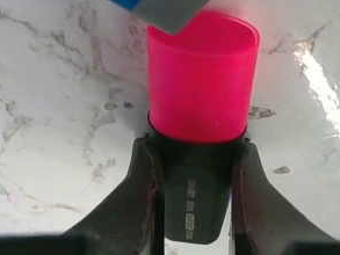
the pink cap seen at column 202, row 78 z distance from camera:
0.106 m.
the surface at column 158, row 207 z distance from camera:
0.092 m.
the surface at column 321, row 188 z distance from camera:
0.168 m.
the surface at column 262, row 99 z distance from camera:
0.132 m.
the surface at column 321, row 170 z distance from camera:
0.160 m.
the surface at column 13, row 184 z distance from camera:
0.179 m.
